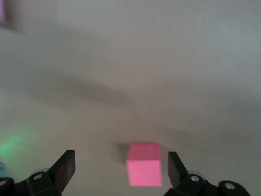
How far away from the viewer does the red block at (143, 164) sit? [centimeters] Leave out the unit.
28.3
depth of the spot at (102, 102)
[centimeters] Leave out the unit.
31.4
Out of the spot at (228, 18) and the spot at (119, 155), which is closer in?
spot at (228, 18)
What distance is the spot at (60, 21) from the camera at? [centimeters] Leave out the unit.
26.4
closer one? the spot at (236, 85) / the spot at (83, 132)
spot at (236, 85)
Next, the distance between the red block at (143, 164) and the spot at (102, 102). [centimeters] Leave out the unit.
13.8
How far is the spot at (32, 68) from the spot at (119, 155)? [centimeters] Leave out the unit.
25.7
